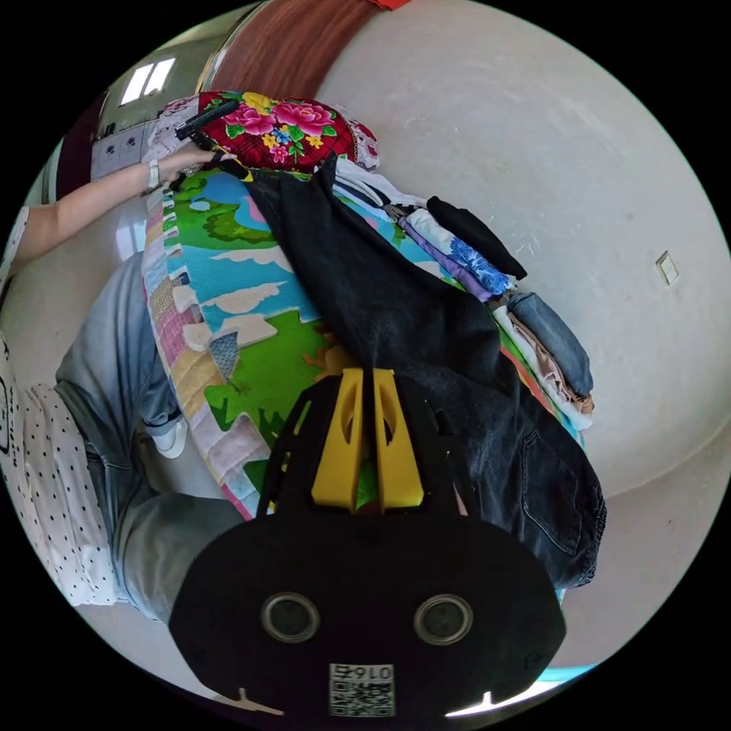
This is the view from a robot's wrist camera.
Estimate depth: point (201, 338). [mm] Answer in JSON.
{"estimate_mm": 219}

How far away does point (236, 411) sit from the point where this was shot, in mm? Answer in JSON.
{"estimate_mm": 203}

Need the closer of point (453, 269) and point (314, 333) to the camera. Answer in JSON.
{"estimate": "point (314, 333)"}

